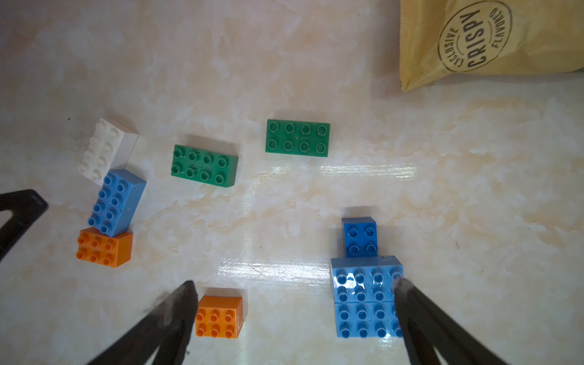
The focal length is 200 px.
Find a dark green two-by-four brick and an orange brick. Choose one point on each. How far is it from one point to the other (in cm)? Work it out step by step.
Dark green two-by-four brick: at (197, 165), depth ≈ 21.7 cm
Orange brick: at (104, 250), depth ≈ 23.1 cm
Difference across the image ≈ 14.3 cm
Depth difference = 23.1 - 21.7 = 1.4 cm
Total distance = √(difference across the image² + depth difference²) = √(14.3² + 1.4²) = 14.4 cm
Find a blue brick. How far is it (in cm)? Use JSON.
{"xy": [122, 188], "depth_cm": 22.6}
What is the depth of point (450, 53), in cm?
16.3
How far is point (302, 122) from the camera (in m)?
0.207
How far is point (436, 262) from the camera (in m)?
0.220
